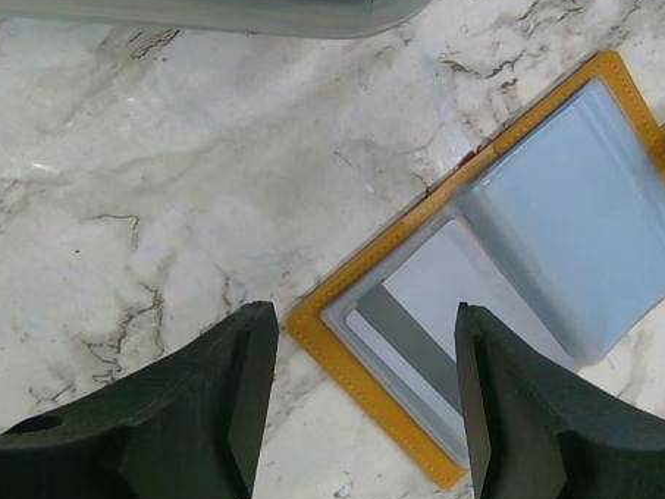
1. From this vantage point, how far off is pixel (110,201)? (Unit: centimetres)
19.5 cm
2. Find the real distance, not the image one, between pixel (110,201) and pixel (232,228). (Unit: centimetres)
4.0 cm
3. Pixel (232,228) closer than 9 cm to the lens?
no
